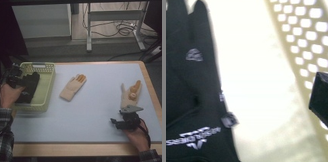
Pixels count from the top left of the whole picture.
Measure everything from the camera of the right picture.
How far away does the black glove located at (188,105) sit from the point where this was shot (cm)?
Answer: 15.3 cm
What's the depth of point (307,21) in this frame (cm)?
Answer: 18.7 cm
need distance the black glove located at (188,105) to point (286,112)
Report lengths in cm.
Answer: 11.4 cm
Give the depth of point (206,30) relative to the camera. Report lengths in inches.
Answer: 7.3 in
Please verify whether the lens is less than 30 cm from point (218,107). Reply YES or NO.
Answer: YES
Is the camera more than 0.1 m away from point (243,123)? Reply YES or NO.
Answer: YES
